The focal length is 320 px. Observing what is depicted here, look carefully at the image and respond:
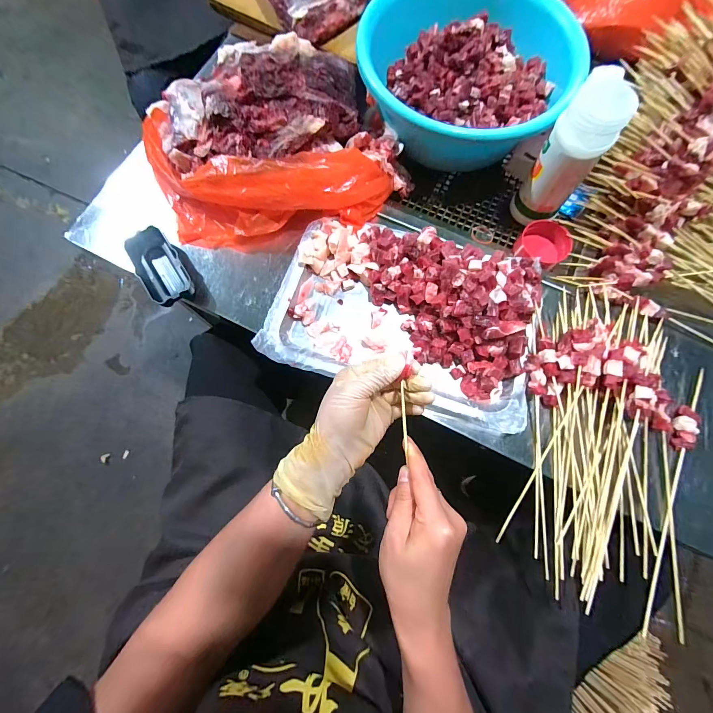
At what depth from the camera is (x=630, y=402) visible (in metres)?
0.345

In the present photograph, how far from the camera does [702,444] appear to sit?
370mm

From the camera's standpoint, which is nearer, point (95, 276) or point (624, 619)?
point (624, 619)

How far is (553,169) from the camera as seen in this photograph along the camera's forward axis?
0.381 metres

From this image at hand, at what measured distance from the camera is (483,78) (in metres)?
0.432

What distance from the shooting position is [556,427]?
370 mm

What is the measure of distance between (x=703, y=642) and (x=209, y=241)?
1.775 meters

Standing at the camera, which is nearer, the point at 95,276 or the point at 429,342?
the point at 429,342

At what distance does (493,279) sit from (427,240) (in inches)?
3.93

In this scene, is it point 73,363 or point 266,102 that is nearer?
point 266,102

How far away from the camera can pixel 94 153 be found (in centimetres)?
122.7

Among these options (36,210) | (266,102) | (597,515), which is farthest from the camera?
(36,210)

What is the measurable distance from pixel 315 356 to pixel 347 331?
54mm

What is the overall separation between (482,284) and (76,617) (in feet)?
3.885

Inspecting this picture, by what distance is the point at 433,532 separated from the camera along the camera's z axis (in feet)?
0.793

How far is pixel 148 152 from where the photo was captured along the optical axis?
0.431 m

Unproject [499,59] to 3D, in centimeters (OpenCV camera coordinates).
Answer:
(19.1, -39.7, 42.9)

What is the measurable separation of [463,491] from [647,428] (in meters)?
0.481

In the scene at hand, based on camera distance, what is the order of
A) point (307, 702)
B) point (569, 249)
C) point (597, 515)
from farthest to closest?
point (569, 249), point (597, 515), point (307, 702)

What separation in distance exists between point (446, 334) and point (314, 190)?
0.241 m

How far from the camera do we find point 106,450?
88.7 cm

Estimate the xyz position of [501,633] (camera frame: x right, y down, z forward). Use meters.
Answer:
(0.161, 0.308, 0.357)

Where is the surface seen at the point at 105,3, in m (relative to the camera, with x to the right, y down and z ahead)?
(-0.486, -0.684, 0.622)
